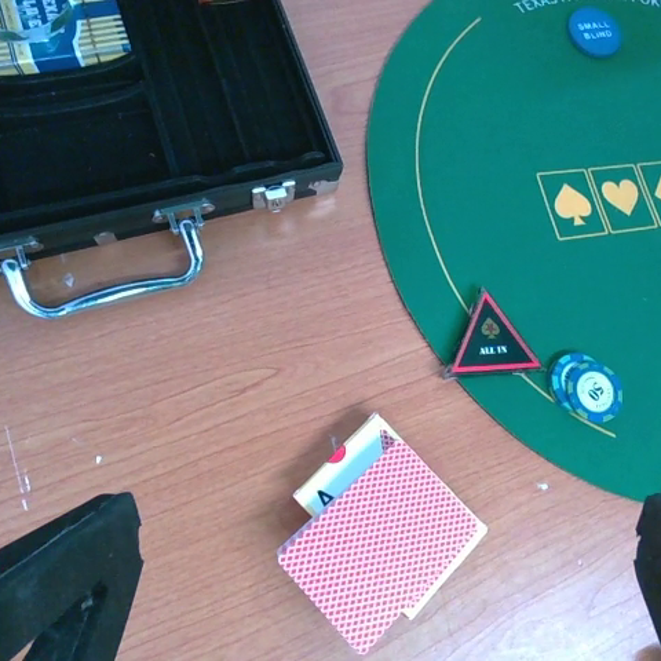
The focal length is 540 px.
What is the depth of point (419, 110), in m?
0.397
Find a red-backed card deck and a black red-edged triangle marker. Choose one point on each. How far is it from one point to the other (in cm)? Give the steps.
Red-backed card deck: at (369, 558), depth ~ 27.6 cm
Black red-edged triangle marker: at (492, 347), depth ~ 34.4 cm
Difference across the image ~ 13.1 cm
Depth difference = 34.4 - 27.6 = 6.8 cm
Distance = sqrt(difference across the image**2 + depth difference**2) = sqrt(13.1**2 + 6.8**2) = 14.8 cm
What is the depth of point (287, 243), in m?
0.349
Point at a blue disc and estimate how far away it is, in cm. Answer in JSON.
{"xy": [592, 28], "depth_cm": 45.3}
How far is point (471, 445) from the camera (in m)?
0.337
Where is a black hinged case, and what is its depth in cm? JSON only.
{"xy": [204, 120], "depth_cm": 34.0}
